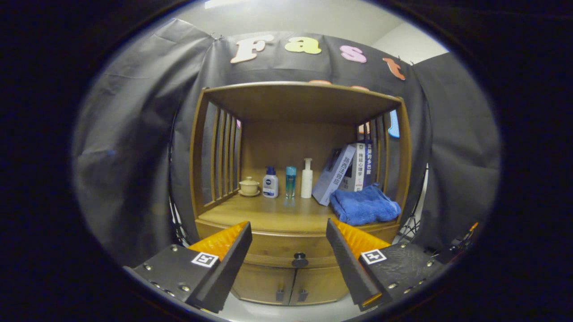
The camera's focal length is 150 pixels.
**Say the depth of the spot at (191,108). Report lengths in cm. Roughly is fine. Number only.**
57

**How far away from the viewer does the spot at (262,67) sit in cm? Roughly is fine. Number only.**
64

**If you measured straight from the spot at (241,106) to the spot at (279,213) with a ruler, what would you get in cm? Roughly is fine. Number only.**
41

